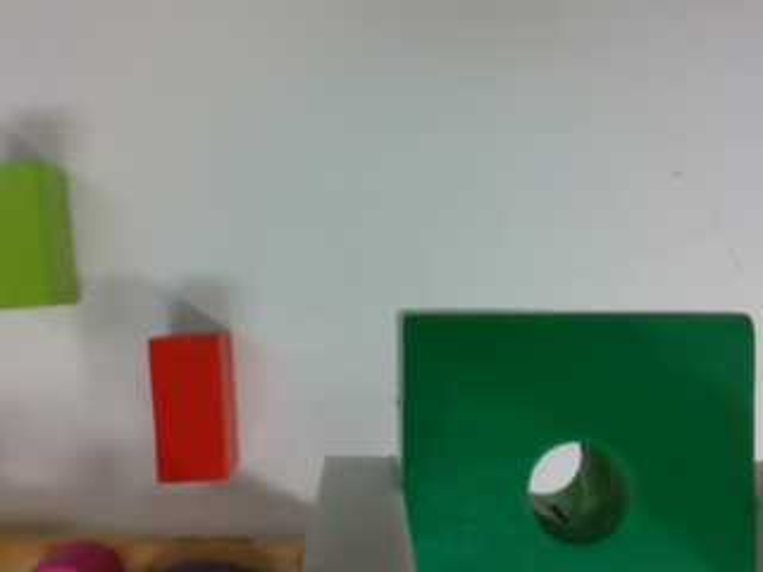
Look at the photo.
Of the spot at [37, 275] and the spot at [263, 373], the spot at [37, 275] is higher.
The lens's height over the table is 12.8 inches.
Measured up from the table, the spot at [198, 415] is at 1.1 inches.
